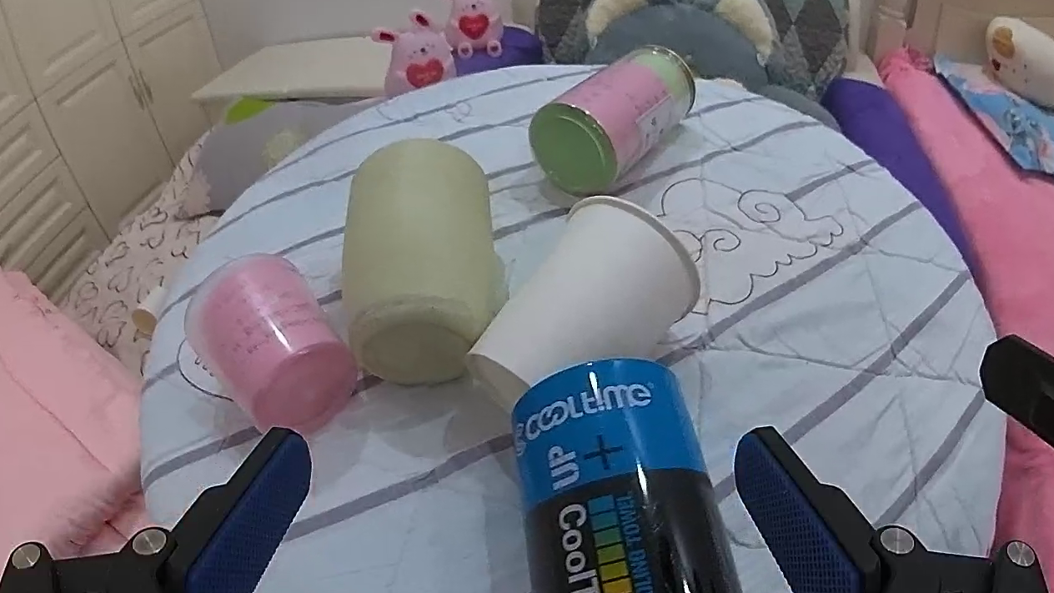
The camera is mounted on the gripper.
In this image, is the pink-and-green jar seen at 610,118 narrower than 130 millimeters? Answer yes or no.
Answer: yes
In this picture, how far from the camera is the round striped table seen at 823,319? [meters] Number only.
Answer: 0.241
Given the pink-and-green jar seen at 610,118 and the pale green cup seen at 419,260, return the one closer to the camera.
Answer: pale green cup
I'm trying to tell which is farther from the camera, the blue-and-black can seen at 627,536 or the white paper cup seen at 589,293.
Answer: white paper cup
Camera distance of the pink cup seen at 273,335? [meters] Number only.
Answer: 0.196
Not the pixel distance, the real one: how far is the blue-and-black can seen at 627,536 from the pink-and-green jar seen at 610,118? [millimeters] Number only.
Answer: 242
